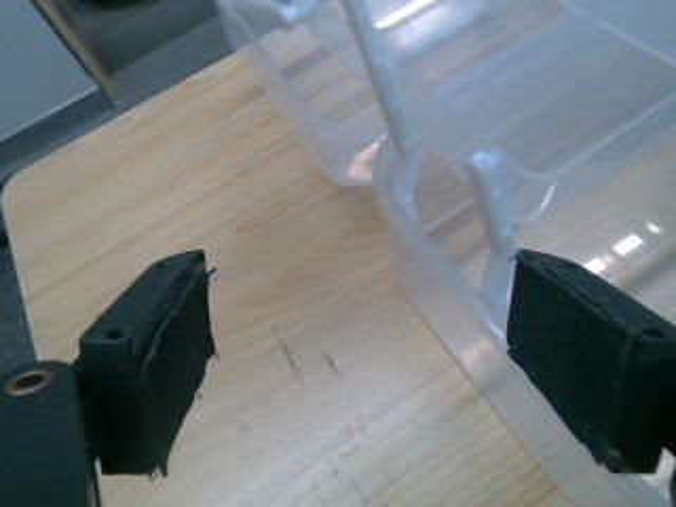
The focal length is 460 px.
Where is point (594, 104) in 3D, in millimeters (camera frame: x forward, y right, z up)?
(335, 182, 106)

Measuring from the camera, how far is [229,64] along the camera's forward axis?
41.6 centimetres

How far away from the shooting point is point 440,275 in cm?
19.0

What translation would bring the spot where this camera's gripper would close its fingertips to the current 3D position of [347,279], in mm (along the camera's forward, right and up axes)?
(184, 2, -10)

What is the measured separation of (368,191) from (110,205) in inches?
8.06

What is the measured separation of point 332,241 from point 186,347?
23.0 cm

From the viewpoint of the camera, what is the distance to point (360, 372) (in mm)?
269

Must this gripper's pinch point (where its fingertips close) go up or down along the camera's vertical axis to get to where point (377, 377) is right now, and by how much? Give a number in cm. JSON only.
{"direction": "down", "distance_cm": 6.4}

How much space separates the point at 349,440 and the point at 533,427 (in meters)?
0.10

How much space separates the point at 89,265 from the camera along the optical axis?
33.2 centimetres

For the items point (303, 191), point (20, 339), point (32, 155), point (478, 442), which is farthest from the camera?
point (32, 155)

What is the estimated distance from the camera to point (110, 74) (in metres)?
1.41

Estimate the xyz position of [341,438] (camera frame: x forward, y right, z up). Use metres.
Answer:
(0.253, 0.001, -0.102)

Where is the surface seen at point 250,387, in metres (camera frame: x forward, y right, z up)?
(0.273, -0.053, -0.081)

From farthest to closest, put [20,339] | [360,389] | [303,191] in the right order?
[20,339], [303,191], [360,389]

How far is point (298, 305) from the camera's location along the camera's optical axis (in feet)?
0.96

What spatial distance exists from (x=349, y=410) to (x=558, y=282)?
193mm

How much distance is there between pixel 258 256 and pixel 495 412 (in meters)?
0.17

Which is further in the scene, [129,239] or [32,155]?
[32,155]

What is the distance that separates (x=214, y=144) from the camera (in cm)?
37.1

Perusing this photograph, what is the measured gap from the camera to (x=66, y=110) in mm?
1269

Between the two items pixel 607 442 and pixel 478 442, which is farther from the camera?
pixel 478 442

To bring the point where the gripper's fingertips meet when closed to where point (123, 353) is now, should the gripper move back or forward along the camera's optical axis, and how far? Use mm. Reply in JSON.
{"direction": "back", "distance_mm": 49}

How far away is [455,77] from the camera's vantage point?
36.8cm

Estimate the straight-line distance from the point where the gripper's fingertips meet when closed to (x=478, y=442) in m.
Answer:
0.17

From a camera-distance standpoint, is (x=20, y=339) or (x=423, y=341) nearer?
(x=423, y=341)

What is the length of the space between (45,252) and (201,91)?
189mm
